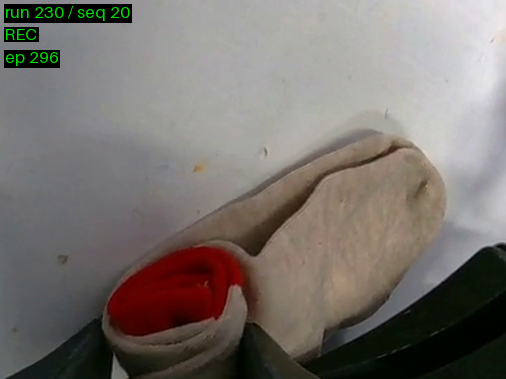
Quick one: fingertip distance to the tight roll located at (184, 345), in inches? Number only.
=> 0.7
